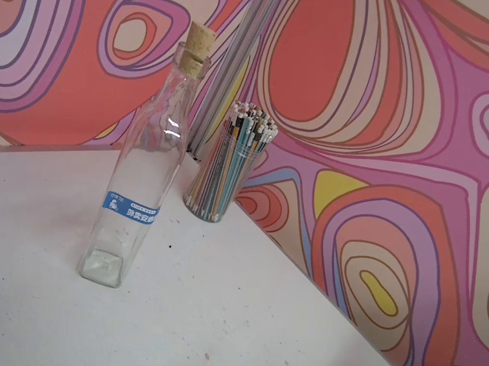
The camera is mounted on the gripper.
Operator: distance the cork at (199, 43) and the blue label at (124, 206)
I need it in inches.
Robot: In the real scene, the cork at (199, 43) and the blue label at (124, 206) are separated by 5.9 in, point to point.
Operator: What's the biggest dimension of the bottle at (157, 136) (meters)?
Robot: Measured end to end, the bottle at (157, 136) is approximately 0.273 m.
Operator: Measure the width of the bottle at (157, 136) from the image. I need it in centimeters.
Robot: The bottle at (157, 136) is approximately 5.4 cm in width.
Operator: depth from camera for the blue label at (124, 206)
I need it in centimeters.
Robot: From where the picture was taken, the blue label at (124, 206) is about 32.1 cm away.
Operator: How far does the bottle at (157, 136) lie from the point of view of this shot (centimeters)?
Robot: The bottle at (157, 136) sits 29.4 cm from the camera.
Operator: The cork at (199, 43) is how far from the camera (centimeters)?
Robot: The depth of the cork at (199, 43) is 25.9 cm.
